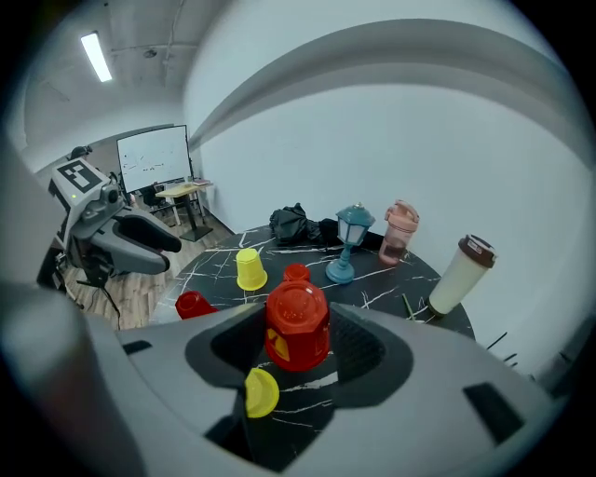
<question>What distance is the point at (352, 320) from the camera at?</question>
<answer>Close to 7.8cm.</answer>
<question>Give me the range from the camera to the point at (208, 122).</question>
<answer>Maybe 119.5cm.</answer>
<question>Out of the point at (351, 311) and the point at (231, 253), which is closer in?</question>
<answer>The point at (351, 311) is closer to the camera.</answer>
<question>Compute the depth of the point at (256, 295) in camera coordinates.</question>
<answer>Estimated at 29.3cm.</answer>
